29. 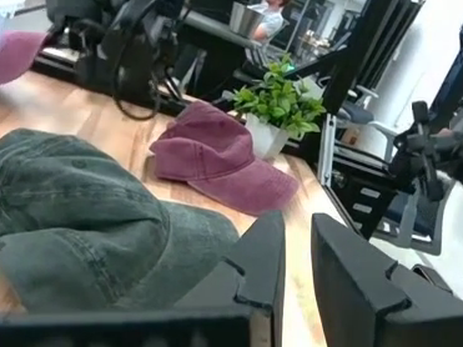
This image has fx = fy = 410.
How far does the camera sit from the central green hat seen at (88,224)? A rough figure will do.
33 cm
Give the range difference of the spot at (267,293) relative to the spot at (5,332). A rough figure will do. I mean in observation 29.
3 cm
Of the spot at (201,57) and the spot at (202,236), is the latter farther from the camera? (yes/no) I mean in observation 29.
no
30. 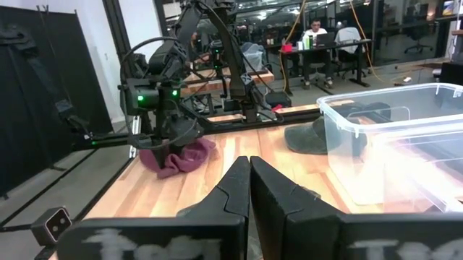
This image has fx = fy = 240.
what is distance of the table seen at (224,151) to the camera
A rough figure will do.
65 cm
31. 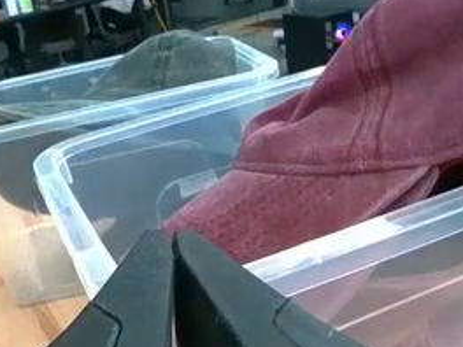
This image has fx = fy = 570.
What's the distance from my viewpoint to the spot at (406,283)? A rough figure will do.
22 cm
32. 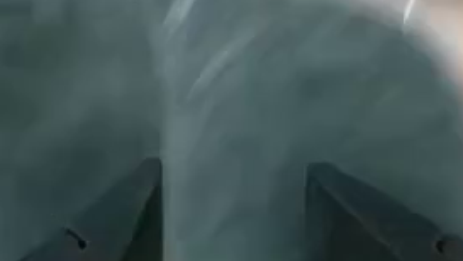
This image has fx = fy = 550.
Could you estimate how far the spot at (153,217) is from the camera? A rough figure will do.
9 cm
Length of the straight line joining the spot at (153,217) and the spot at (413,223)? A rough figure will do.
4 cm
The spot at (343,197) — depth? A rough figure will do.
9 cm
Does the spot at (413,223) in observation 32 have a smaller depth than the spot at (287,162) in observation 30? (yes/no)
yes
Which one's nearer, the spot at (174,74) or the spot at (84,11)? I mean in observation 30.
the spot at (174,74)
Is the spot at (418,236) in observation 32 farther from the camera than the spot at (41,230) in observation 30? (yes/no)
no
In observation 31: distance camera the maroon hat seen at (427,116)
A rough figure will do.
23 cm
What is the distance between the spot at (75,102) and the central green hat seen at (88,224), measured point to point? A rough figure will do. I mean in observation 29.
38 cm
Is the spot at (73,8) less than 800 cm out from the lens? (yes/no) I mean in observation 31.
yes
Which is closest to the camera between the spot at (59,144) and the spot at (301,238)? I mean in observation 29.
the spot at (59,144)
